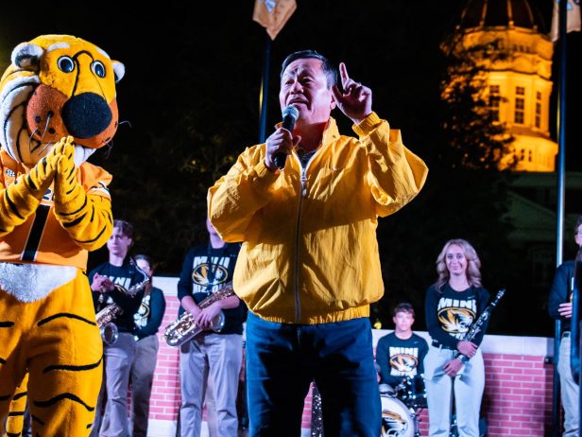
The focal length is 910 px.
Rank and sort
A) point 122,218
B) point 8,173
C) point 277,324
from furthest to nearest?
point 122,218 → point 8,173 → point 277,324

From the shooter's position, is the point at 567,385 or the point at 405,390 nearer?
the point at 567,385

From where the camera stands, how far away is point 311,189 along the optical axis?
3770 millimetres

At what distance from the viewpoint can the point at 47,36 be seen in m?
4.65

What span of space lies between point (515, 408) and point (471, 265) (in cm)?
395

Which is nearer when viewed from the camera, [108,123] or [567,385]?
[108,123]

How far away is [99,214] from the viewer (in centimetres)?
432

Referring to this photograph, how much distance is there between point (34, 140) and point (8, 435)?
1415mm

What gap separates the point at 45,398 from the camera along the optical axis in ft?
13.3

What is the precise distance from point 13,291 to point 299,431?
144cm

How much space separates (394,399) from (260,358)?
20.5ft

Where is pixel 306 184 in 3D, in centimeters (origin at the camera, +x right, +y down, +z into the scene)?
(7, -14, 380)

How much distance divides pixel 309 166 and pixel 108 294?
17.9 feet

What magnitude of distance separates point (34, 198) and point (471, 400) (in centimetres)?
481

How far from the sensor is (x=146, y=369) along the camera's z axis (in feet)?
32.4

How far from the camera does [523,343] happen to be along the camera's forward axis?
11.4 meters

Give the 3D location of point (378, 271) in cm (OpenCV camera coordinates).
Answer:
(37, 22, 383)

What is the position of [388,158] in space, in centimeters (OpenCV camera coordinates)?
(38, -24, 356)

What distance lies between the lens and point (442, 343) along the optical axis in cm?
774

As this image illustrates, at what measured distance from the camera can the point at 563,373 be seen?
755 centimetres

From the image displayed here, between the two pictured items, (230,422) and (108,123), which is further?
(230,422)

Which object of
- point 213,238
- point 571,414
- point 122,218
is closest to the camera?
point 571,414

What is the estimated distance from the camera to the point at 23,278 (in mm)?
4116
